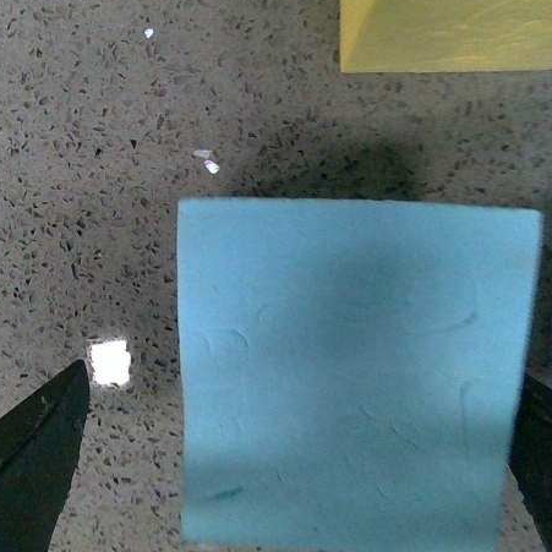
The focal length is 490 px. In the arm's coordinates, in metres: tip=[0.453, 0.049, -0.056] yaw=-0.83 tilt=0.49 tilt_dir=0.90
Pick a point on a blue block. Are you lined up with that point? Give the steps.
Blue block: at (355, 369)
Going straight down, the gripper lands at: (277, 373)
Offset right in the picture ≈ 0.012 m
Offset up in the picture ≈ 0.008 m
Picture right, in the arm's axes = (cos(yaw), sin(yaw)) = (cos(-0.83), sin(-0.83)) = (0.675, -0.738)
Picture up, in the arm's axes = (-sin(yaw), cos(yaw)) = (0.738, 0.675)
Move = offset right · picture right + offset up · picture up = 0.012 · (0.675, -0.738) + 0.008 · (0.738, 0.675) = (0.014, -0.003) m
Goal = tip + move = (0.453, 0.049) + (0.014, -0.003) = (0.467, 0.046) m
Length of the move = √(0.014² + (-0.003)²) = 0.014 m
Lined up (within 0.02 m)? 0.014 < 0.02, so yes
